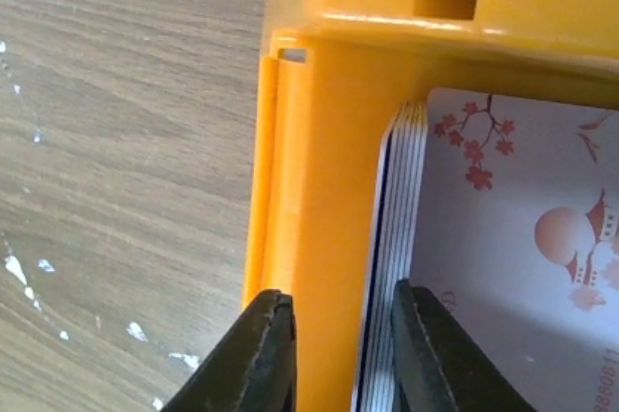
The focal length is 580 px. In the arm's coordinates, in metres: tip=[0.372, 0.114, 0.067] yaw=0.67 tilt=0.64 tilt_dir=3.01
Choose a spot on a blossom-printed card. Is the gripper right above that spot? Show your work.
Blossom-printed card: pixel (552, 200)
Spot straight below the gripper: (383, 293)
Offset right in the picture: about 0.027 m
Offset up in the picture: about 0.017 m
Picture right, in the arm's axes = (cos(yaw), sin(yaw)) = (cos(0.67), sin(0.67)) = (0.784, 0.621)
Picture up, in the arm's axes = (-sin(yaw), cos(yaw)) = (-0.621, 0.784)
Move = offset right * picture right + offset up * picture up = 0.027 * (0.784, 0.621) + 0.017 * (-0.621, 0.784) = (0.011, 0.030) m
Target = tip + move = (0.372, 0.114) + (0.011, 0.030) = (0.383, 0.144) m
Distance to move = sqrt(0.011^2 + 0.030^2) = 0.032 m
Lined up (within 0.02 m)? 0.032 >= 0.02, so no
